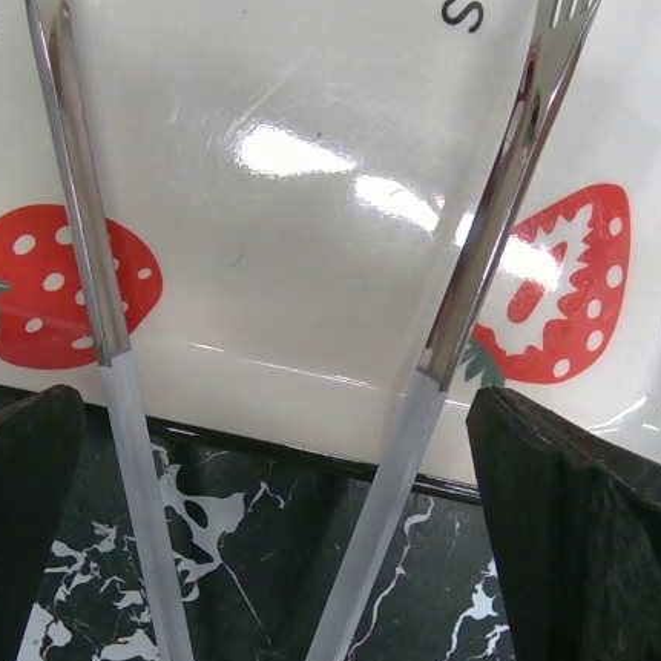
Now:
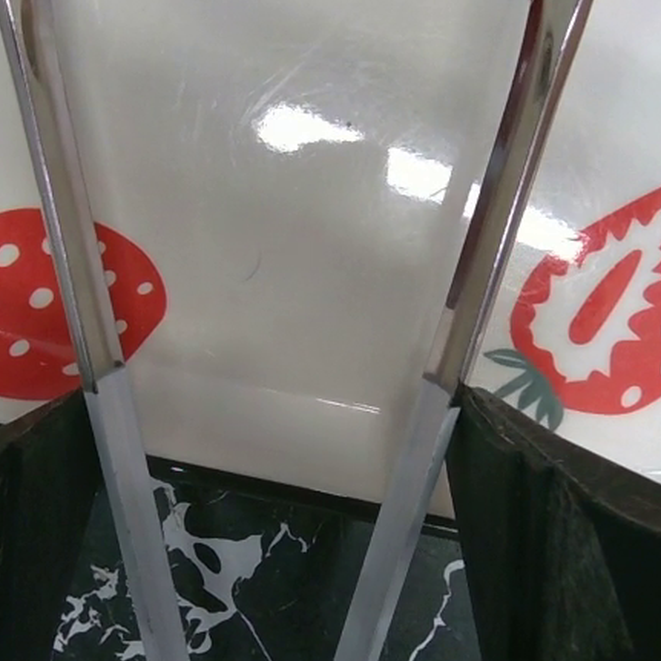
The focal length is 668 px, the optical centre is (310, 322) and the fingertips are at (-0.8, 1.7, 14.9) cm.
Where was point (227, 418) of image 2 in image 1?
[216, 385]
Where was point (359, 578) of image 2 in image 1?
[345, 549]
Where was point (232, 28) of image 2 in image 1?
[220, 54]
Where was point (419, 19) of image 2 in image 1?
[378, 47]
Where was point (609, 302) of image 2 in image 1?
[541, 287]
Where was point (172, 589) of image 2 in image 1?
[168, 546]
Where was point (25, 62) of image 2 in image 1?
[55, 93]
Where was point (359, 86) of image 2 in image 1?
[327, 103]
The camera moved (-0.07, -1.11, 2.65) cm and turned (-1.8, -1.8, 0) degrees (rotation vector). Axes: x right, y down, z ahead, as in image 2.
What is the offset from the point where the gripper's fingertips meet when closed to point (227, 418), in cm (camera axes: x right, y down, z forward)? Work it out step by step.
Same point in image 1: (216, 385)
Lens distortion: small
With the camera's turn undone = (216, 385) rotated by (1.8, 1.8, 0) degrees = (238, 364)
Shift in y = 364 − 418 = -54 px
Pixels from centre = 364 − 322 = 42 px
Depth = (focal length × move down − pixels from centre × move ahead) ÷ shift = (668 × (-1.11) − 42 × 2.65) ÷ (-54) = (-741.48 − 111.3) ÷ (-54) = -852.78 ÷ (-54) = 15.8 cm
Right of the camera = (x − centre x) × depth ÷ focal length = (227 − 310) × 15.8 ÷ 668 = -2.0 cm
Down from the camera = (y − centre y) × depth ÷ focal length = (418 − 322) × 15.8 ÷ 668 = 2.3 cm
From the fingertips = (right, down, depth) − fingertips = (-2.0, 2.3, 15.8) − (-0.8, 1.7, 14.9) = (-1.2, 0.6, 0.9) cm
Between the fingers? maybe
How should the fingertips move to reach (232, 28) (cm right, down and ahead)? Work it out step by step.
Same point in image 1: (220, 54)
Lens distortion: small
With the camera's turn undone = (220, 54) rotated by (1.8, 1.8, 0) degrees = (240, 30)
Shift in x = 240 − 232 = 8 px, too small to triangulate
Estimated depth ≈ 14.7 cm
Right of the camera = (x − centre x) × depth ÷ focal length = (232 − 310) × 14.7 ÷ 668 = -1.7 cm
Down from the camera = (y − centre y) × depth ÷ focal length = (28 − 322) × 14.7 ÷ 668 = -6.5 cm
From the fingertips = (right, down, depth) − fingertips = (-1.7, -6.5, 14.7) − (-0.8, 1.7, 14.9) = (-0.9, -8.2, -0.2) cm
Between the fingers? no
